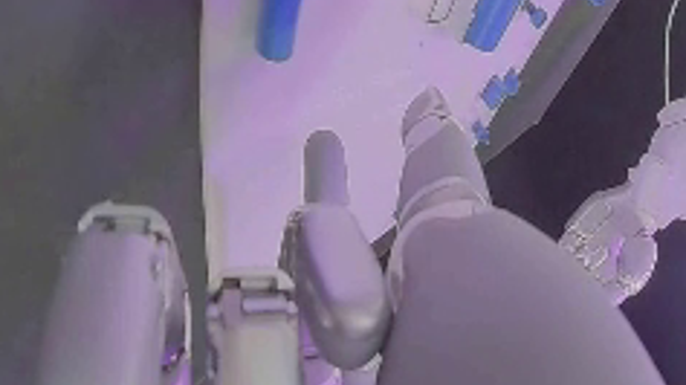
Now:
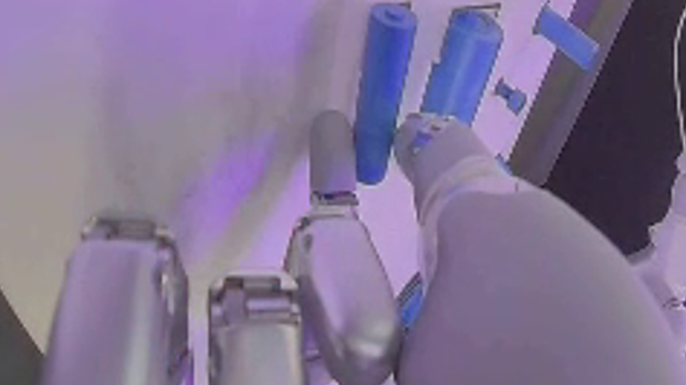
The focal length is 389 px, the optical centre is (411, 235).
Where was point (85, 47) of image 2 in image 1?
out of view
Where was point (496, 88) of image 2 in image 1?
[525, 3]
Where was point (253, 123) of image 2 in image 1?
out of view
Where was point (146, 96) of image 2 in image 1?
out of view
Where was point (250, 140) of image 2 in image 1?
out of view
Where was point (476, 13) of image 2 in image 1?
out of view
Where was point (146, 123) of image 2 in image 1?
out of view
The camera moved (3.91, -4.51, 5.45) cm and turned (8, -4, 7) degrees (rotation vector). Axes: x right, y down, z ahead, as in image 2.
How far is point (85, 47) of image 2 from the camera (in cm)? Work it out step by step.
Match in image 1: out of view, so can't triangulate
Depth ≈ 6.0 cm
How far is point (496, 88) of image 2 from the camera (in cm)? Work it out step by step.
Match in image 1: (525, 3)
Lens distortion: too large to triangulate
Depth ≈ 23.8 cm
